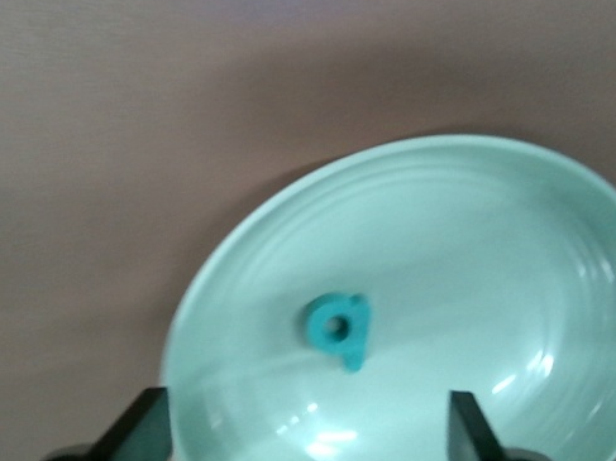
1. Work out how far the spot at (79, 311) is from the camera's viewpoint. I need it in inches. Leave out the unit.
7.6
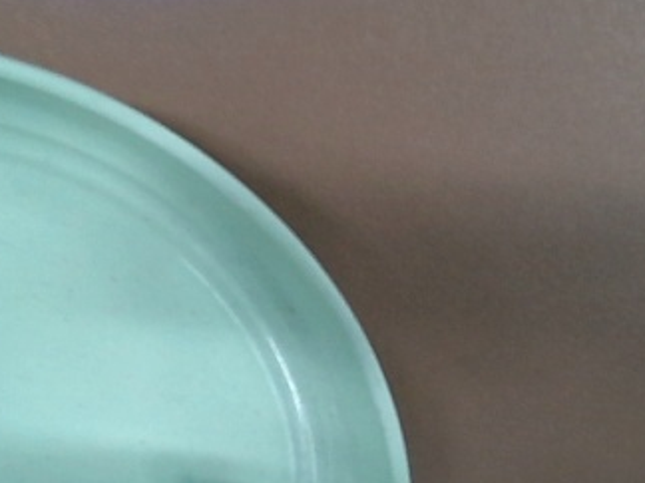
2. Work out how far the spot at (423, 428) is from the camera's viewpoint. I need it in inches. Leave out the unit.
6.9
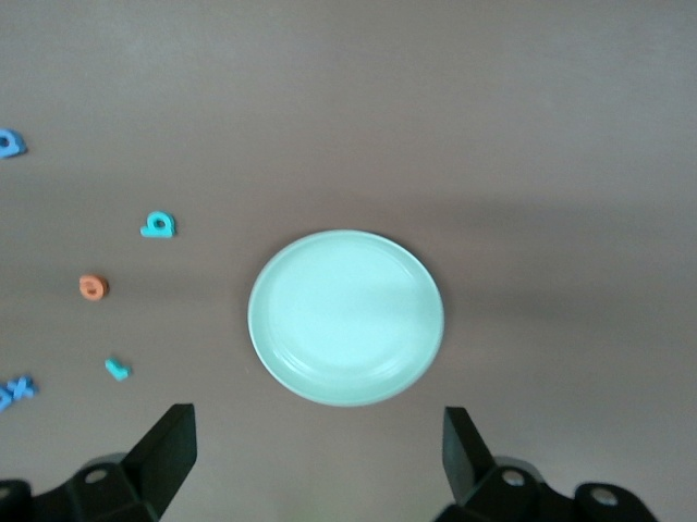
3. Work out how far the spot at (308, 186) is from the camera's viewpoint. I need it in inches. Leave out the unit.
16.2
